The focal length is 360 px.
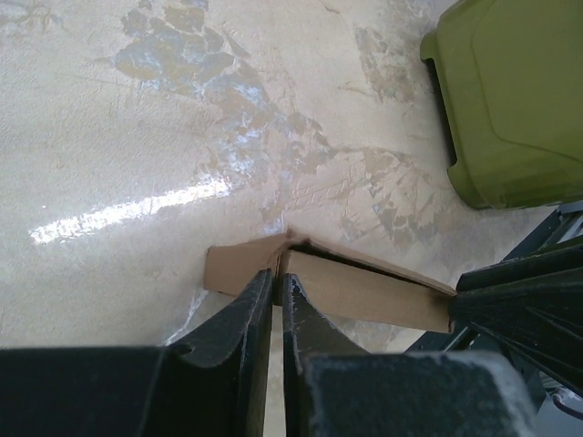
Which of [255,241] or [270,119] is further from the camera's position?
[270,119]

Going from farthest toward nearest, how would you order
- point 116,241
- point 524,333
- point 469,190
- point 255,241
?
point 469,190
point 255,241
point 116,241
point 524,333

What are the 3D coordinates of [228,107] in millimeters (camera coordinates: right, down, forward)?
(-48, -79, 246)

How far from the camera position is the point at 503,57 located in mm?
326

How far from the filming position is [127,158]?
20.2 centimetres

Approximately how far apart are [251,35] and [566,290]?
258 millimetres

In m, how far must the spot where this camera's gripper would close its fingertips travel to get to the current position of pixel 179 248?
0.087

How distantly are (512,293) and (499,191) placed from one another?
229mm

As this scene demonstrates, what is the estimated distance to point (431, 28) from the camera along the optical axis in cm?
43.6

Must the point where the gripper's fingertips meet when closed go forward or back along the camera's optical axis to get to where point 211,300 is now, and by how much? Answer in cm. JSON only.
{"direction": "forward", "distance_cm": 6.7}

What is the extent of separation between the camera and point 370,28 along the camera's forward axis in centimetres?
36.1

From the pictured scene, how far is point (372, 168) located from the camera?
322mm

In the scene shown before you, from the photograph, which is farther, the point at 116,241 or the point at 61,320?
the point at 116,241

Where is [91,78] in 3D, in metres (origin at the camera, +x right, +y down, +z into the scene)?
(-0.116, -0.081, 0.198)

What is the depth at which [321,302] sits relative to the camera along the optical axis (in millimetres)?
158

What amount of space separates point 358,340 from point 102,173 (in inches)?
8.37

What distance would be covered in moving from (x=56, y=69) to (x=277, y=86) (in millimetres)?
145

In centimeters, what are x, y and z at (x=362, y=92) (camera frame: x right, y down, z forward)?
(6.1, -12.2, 33.4)

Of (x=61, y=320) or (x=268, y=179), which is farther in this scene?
(x=268, y=179)

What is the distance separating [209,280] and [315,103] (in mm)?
174

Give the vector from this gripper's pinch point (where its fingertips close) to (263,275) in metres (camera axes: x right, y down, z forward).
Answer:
(-0.005, -0.004, -0.012)

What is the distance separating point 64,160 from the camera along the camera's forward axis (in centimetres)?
18.3

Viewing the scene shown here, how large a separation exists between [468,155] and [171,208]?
0.995ft

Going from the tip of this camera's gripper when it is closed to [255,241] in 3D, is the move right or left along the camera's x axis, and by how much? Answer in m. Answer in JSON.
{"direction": "left", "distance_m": 0.020}

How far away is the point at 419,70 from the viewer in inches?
15.79

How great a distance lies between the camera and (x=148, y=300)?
19.5 cm

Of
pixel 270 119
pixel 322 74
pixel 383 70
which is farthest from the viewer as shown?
pixel 383 70
